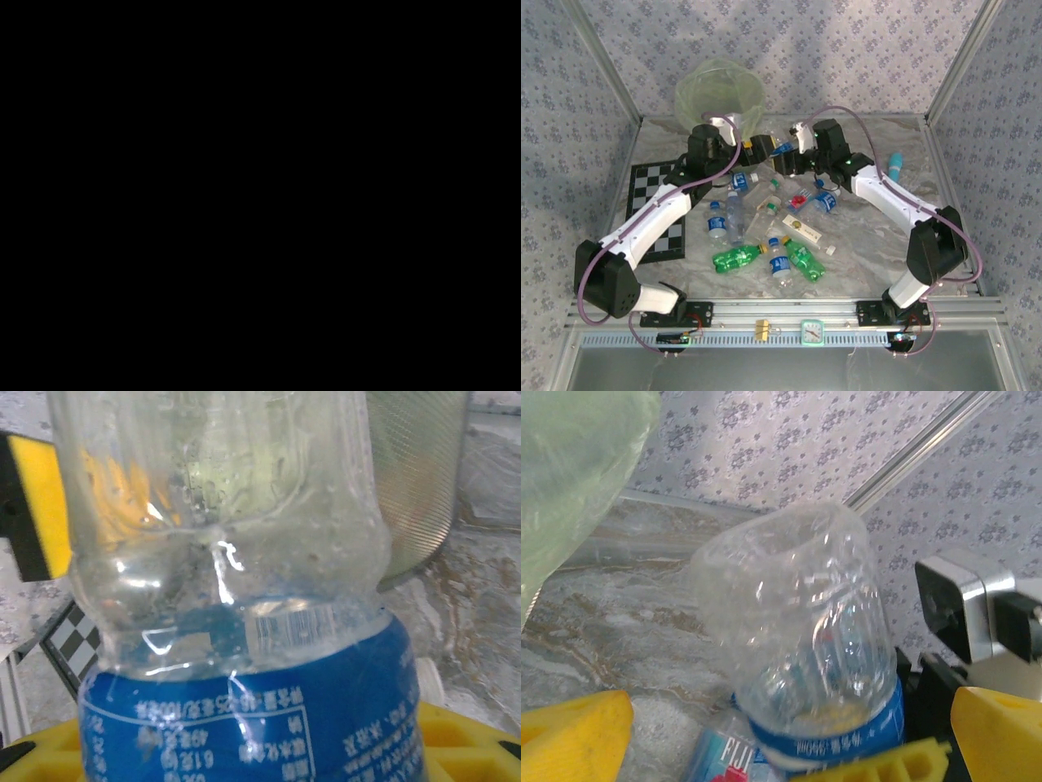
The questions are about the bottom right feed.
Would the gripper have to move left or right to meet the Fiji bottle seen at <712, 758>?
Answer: Left
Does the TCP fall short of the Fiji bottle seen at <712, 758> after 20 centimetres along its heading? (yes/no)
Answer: No
